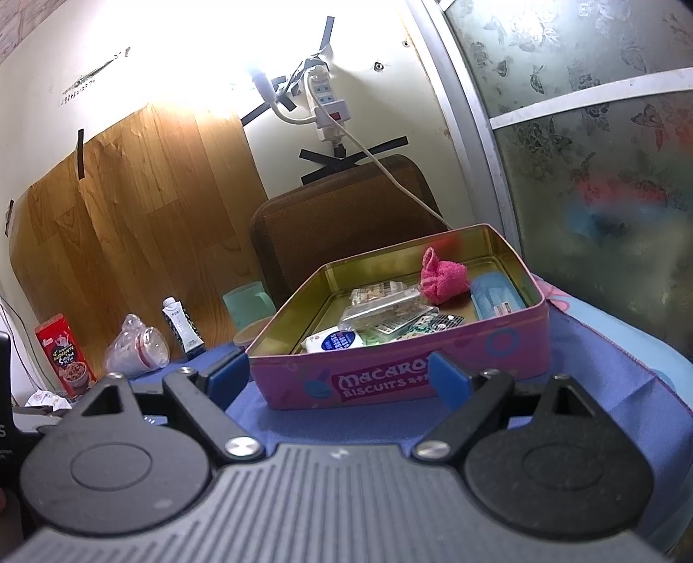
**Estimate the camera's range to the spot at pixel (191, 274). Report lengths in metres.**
0.624 metres

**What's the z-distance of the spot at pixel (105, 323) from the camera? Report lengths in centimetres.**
62.6 centimetres

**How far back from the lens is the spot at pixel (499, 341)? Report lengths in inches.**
8.9 inches

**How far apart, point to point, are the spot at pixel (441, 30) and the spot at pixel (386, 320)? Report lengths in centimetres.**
59.6 centimetres

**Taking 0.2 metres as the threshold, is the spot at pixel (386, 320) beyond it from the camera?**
yep

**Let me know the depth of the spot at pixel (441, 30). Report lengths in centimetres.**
49.7 centimetres

